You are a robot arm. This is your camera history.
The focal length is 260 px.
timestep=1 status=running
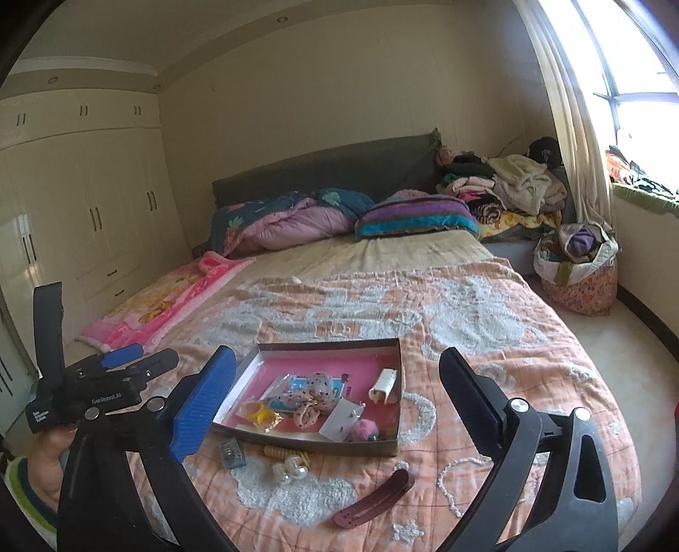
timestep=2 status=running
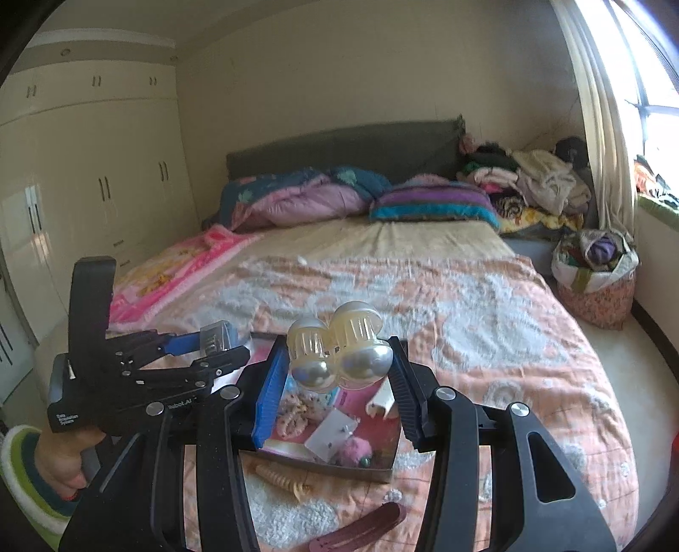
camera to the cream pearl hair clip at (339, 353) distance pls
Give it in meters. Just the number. 0.10
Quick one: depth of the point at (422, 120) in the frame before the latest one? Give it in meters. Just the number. 1.89
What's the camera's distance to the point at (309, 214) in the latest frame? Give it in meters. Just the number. 1.38
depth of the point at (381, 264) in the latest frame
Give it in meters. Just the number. 0.77
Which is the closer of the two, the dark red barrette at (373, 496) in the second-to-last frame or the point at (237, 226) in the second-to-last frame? dark red barrette at (373, 496) in the second-to-last frame
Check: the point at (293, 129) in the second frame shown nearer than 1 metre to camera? No.
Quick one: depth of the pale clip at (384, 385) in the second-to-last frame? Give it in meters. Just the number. 0.35
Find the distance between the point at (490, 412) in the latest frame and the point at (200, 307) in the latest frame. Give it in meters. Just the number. 0.76
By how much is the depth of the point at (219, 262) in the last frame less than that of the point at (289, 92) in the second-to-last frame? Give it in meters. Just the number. 0.98
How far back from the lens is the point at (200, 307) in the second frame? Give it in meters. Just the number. 0.68
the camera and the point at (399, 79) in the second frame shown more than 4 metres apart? No.
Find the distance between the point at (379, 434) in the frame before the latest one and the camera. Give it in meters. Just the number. 0.31
